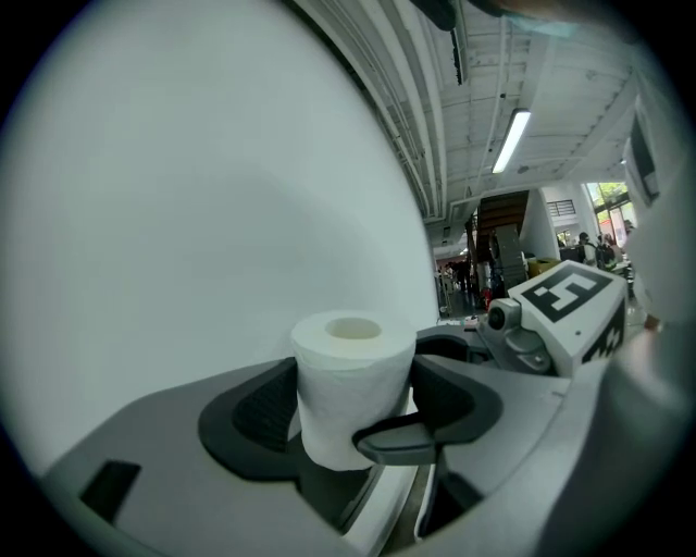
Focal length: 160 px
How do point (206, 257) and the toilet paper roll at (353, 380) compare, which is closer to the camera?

Pretty sure it's the toilet paper roll at (353, 380).

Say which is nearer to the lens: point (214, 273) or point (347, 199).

Point (214, 273) is closer.

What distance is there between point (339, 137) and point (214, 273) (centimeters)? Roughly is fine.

They're about 52 centimetres apart.

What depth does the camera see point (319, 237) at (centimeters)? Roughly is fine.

Maybe 28 centimetres.

